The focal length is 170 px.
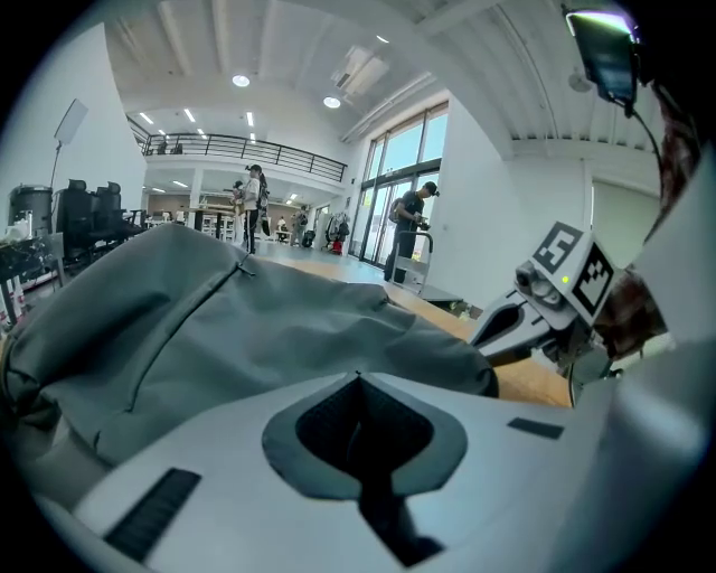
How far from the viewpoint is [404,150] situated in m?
3.69

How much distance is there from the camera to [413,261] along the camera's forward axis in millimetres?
1877

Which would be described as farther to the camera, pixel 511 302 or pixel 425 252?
pixel 425 252

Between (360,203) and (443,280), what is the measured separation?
408.8cm

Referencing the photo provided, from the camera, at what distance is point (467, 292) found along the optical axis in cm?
234.4

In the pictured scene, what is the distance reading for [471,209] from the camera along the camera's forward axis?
7.286 feet

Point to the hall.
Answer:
(408, 228)

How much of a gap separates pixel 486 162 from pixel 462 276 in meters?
1.89

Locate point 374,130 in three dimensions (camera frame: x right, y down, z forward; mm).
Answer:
(602, -5098, 4289)

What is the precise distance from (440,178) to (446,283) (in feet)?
6.51

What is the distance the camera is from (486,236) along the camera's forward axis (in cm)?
206.4

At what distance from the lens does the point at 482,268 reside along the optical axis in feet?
6.99

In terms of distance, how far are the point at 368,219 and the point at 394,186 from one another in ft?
4.18

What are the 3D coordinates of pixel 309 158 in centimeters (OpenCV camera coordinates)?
(-163.9, -457.5, 501.9)

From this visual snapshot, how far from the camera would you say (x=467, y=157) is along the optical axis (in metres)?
2.13

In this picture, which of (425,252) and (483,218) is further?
(425,252)

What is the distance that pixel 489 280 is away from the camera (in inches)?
80.48

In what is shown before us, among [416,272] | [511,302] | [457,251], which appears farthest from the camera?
[457,251]
